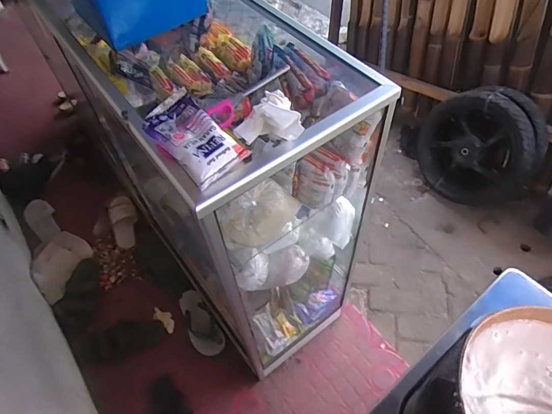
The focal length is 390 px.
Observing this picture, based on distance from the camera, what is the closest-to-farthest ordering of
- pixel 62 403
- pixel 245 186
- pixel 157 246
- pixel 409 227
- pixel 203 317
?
pixel 245 186 → pixel 62 403 → pixel 203 317 → pixel 157 246 → pixel 409 227

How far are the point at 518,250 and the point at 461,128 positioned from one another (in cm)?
53.7

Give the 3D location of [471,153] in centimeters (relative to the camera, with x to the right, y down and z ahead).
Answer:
(77.1, -21.0, 153.2)

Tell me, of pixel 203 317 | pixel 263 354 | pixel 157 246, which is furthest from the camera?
pixel 157 246

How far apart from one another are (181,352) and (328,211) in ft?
2.588

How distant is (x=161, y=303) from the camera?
1415mm

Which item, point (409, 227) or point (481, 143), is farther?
point (409, 227)

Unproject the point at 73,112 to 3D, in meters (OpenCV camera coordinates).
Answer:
(-0.960, -0.447, 1.839)

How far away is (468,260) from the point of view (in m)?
1.509

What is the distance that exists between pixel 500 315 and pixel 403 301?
3.349 ft

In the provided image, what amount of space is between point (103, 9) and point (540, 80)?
4.942ft

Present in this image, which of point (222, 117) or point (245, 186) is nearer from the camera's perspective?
point (245, 186)

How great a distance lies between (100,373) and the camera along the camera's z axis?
126.2 cm

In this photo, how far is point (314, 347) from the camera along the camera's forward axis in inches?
51.36

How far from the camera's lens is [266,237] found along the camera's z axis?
0.675 meters

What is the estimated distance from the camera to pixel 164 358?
4.208 feet

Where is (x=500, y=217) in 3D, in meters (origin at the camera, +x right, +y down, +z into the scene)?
(0.951, 0.046, 1.645)

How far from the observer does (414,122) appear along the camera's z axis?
1.940 metres

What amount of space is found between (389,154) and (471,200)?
1.368 ft

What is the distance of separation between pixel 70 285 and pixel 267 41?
114.3 centimetres

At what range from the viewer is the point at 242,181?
1.715 feet

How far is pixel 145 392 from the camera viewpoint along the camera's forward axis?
122.0 centimetres
